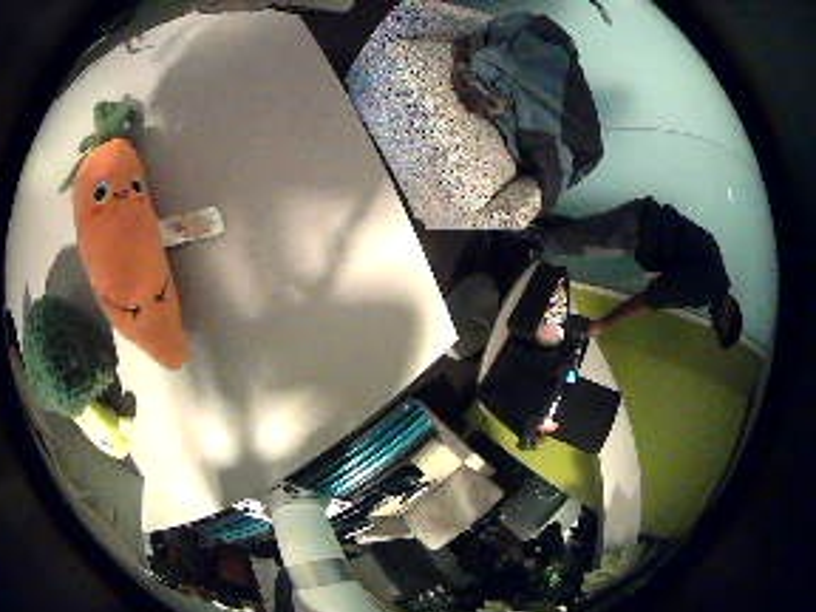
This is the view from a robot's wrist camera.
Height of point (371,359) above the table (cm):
0
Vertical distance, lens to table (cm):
17
